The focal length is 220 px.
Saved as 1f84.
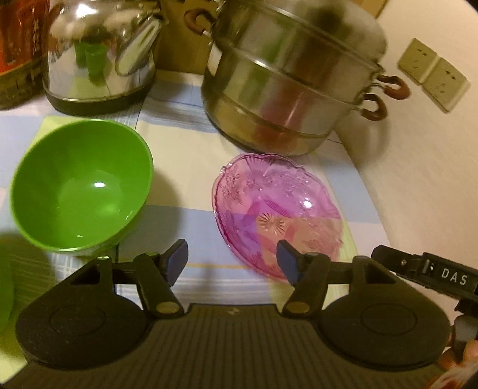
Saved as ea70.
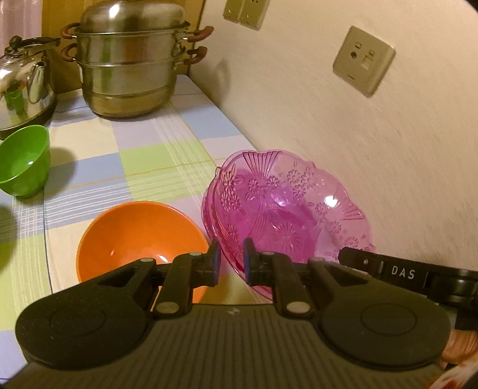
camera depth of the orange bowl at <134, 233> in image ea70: 0.269 m.
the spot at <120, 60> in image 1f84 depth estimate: 0.247 m.
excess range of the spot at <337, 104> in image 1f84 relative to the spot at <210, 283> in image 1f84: 0.061 m.
